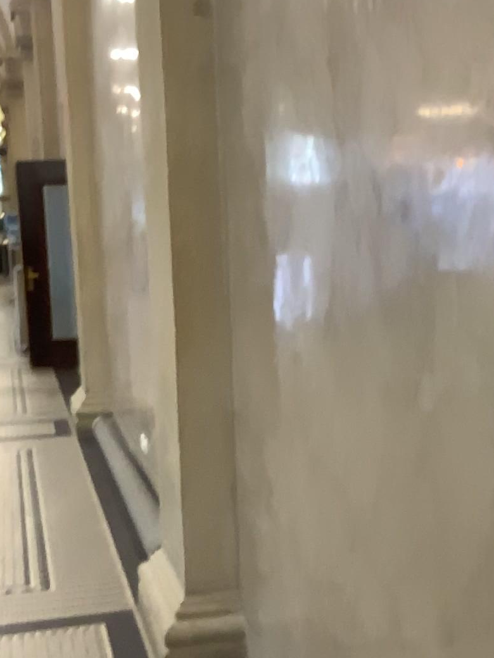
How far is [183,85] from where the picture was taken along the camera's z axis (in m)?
3.33

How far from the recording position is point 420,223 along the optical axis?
175 centimetres

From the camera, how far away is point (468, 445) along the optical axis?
1597mm

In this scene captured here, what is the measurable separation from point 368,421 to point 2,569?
292 cm

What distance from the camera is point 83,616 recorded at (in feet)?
12.9

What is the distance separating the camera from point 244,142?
2892 mm

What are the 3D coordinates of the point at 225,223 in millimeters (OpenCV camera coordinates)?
(-64, -325, 3172)

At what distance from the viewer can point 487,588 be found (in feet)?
5.08

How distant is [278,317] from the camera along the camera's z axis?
2.67 metres

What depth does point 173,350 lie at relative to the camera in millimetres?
3415

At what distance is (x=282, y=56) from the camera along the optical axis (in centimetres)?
250

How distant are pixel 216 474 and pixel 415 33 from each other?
1.88m

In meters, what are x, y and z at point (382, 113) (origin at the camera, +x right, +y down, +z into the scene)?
(0.25, -0.39, 1.90)

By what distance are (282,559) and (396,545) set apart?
2.91 ft

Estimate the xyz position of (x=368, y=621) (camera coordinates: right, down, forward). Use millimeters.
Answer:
(257, 618, 2117)
